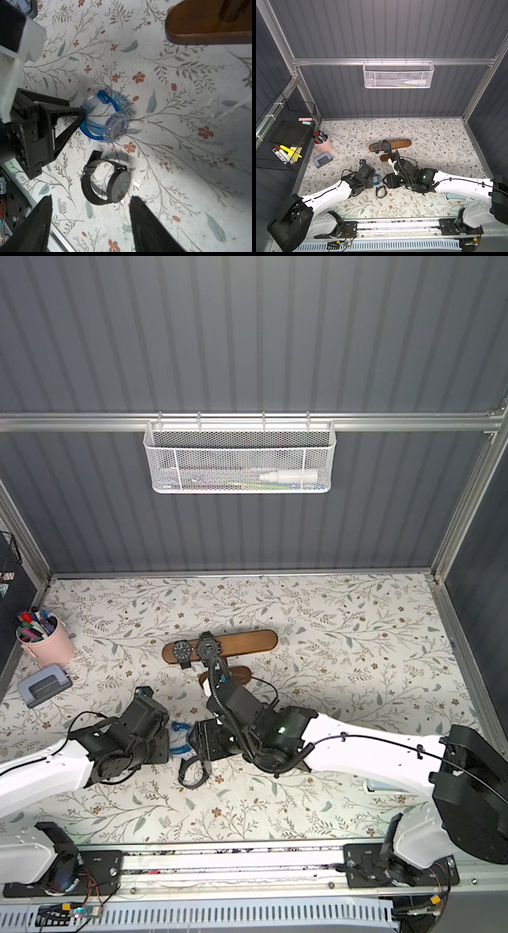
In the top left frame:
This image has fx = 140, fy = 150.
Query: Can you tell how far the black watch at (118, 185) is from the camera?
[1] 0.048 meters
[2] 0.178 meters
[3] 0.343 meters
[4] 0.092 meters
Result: [2] 0.178 meters
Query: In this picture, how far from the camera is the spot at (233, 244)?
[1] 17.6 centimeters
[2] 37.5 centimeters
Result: [1] 17.6 centimeters
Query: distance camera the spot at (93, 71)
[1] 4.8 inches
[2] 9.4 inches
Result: [2] 9.4 inches
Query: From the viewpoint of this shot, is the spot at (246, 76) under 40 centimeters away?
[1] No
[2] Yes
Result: [2] Yes
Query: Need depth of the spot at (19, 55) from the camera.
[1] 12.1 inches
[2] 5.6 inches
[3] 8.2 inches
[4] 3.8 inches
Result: [4] 3.8 inches
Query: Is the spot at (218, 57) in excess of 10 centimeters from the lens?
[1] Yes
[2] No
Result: [1] Yes
